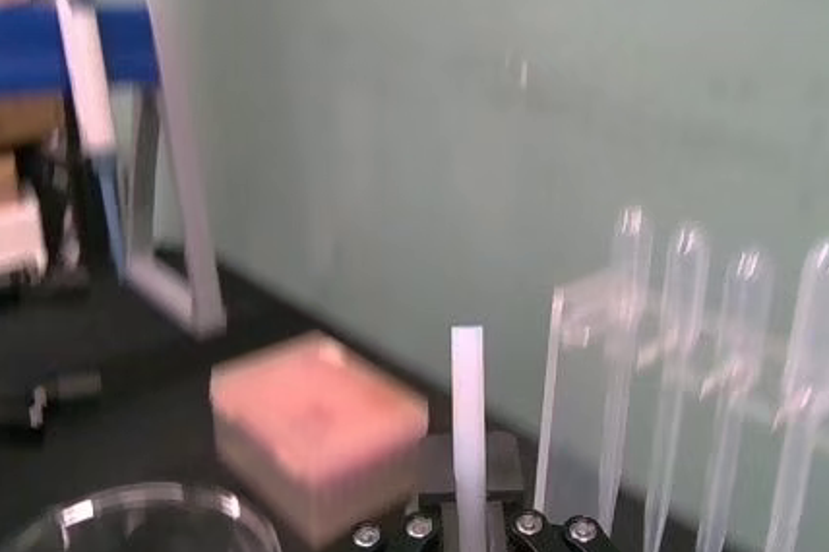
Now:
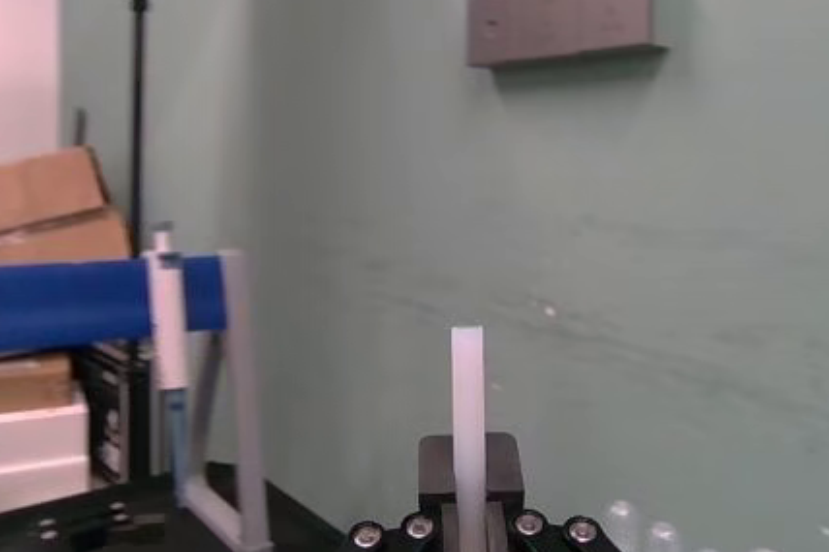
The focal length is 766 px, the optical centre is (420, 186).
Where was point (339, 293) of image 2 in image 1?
[294, 72]
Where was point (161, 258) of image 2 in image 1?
[71, 1]
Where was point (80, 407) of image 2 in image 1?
[30, 205]
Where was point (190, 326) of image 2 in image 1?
[111, 76]
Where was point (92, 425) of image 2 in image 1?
[44, 221]
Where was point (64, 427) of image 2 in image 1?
[15, 223]
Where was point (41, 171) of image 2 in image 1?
out of view
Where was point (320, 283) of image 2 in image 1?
[272, 63]
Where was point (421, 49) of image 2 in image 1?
out of view
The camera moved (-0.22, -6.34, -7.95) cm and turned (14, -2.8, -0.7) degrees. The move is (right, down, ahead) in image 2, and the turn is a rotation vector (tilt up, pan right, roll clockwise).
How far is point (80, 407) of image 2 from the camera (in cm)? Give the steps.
In image 1: (30, 205)
Lens distortion: small
Without the rotation = (30, 205) rotated by (-14, 2.8, 0.7) degrees = (62, 390)
Disparity in x = 62 - 80 = -18 px
Pixels from centre = 62 - 420 = -358 px
Depth = (focal length × move right - pixels from centre × move ahead) / disparity = (766 × (-0.22) - (-358) × (-7.95)) / (-18) = (-168.52 - 2846.1) / (-18) = -3014.62 / (-18) = 167.5 cm
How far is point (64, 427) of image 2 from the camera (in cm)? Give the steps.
In image 1: (15, 223)
Lens distortion: small
Without the rotation = (15, 223) rotated by (-14, 2.8, 0.7) degrees = (45, 408)
Disparity in x = 45 - 64 = -19 px
Pixels from centre = 45 - 420 = -375 px
Depth = (focal length × move right - pixels from centre × move ahead) / disparity = (766 × (-0.22) - (-375) × (-7.95)) / (-19) = (-168.52 - 2981.25) / (-19) = -3149.77 / (-19) = 165.8 cm
